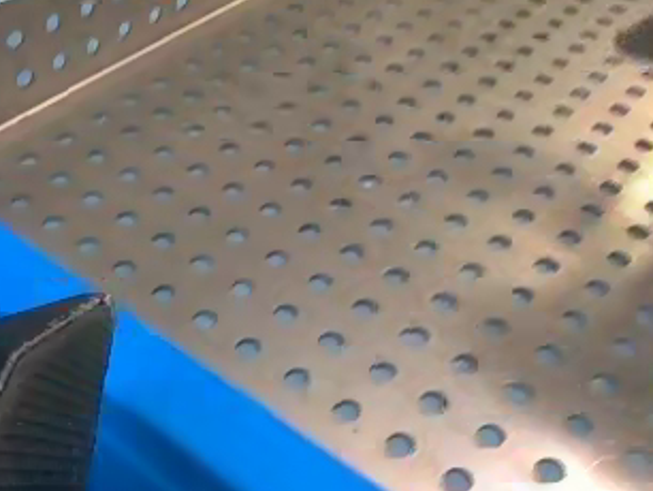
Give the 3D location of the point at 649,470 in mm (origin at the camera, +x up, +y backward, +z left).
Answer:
(-51, -191, -73)

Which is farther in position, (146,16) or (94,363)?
(146,16)

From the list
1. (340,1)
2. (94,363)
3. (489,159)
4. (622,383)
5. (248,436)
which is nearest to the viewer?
(94,363)

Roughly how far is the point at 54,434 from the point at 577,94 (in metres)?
0.269

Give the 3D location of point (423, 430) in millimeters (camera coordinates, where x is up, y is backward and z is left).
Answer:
(-44, -198, -23)

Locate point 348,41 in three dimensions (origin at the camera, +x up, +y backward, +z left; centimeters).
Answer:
(8.0, -32.9, -0.9)

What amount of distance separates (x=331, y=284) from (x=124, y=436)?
11.2 cm

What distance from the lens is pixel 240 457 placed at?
11.5 cm

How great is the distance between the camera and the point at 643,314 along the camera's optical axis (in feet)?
0.745

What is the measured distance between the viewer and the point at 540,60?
32.3cm

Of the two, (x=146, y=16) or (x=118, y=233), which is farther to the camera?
(x=146, y=16)

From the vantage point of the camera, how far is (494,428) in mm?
200

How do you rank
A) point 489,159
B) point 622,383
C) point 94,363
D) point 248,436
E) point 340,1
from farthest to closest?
1. point 340,1
2. point 489,159
3. point 622,383
4. point 248,436
5. point 94,363

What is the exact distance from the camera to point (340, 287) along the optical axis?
0.231 metres

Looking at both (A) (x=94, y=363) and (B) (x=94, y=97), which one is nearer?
(A) (x=94, y=363)

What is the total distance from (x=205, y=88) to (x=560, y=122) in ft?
0.411

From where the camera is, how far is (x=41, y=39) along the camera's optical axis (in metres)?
0.276

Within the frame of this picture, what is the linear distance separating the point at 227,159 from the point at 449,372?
10.6 centimetres

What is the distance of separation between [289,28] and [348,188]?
101 mm

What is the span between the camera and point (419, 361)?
8.37 inches

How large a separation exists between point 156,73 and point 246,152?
5.7cm

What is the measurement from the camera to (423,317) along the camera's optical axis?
0.734ft

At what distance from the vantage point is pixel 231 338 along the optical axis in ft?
0.709
